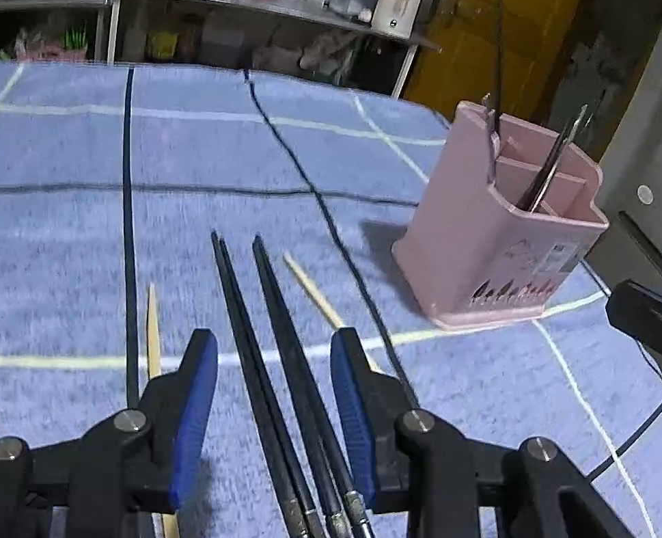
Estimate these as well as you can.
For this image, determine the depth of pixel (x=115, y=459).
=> approximately 6.2 cm
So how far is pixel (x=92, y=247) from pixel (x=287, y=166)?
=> approximately 21.0 cm
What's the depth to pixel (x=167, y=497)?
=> approximately 6.2 cm
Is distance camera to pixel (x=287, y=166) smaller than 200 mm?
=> no
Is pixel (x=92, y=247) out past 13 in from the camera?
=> no
